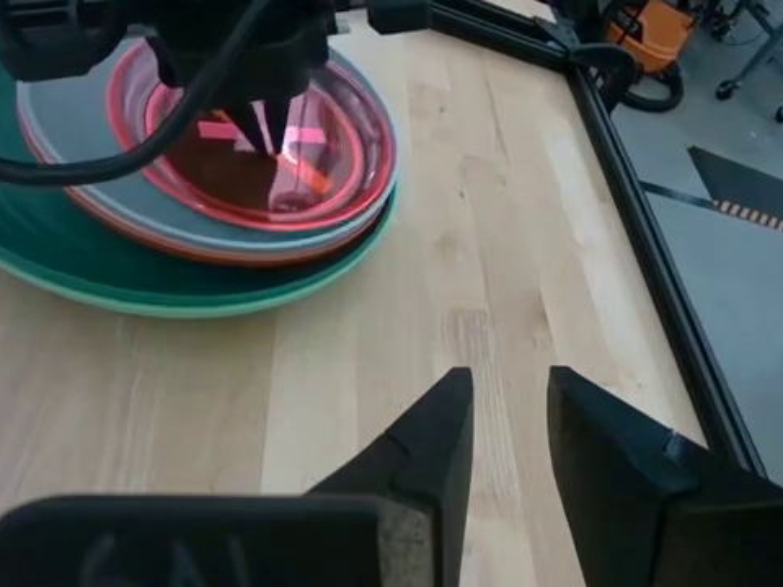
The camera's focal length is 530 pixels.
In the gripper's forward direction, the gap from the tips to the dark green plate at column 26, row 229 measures 0.139 m.
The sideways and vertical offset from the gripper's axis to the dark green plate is 0.206 m to the left and 0.002 m up.
